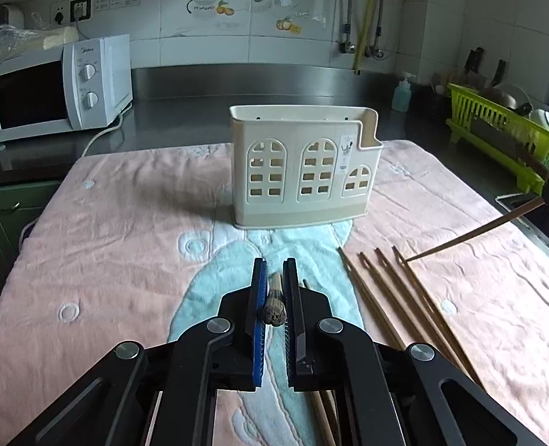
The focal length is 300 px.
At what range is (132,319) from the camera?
0.252m

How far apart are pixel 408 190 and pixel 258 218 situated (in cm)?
28.6

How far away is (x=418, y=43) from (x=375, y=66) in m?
0.223

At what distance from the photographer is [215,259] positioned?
331 mm

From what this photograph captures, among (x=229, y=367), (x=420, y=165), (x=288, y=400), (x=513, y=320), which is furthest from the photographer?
(x=420, y=165)

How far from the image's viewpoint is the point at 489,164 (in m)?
0.692

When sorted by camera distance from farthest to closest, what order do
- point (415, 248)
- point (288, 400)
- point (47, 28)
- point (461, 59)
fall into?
point (461, 59) > point (47, 28) > point (415, 248) > point (288, 400)

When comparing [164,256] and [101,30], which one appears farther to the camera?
[101,30]

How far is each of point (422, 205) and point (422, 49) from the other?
0.881m

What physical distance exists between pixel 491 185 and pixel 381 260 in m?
0.490

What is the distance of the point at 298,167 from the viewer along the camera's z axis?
0.339 m

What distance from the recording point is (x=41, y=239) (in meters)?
0.315

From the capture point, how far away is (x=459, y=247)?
1.193ft

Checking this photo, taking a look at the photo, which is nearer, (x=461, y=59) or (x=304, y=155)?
(x=304, y=155)

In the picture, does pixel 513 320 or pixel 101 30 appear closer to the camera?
pixel 513 320

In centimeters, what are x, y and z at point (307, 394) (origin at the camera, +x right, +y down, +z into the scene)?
(2.6, 14.3, 21.5)

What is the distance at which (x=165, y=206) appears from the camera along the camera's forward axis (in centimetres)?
40.2

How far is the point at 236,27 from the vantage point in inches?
35.16

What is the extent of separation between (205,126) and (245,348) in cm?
71.7

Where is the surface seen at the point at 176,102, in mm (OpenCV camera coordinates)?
(-339, -405, 917)

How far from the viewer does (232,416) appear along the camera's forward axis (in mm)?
194

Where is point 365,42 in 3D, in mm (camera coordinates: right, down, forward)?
(377, -731, 1005)

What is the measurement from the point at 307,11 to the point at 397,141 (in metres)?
0.664
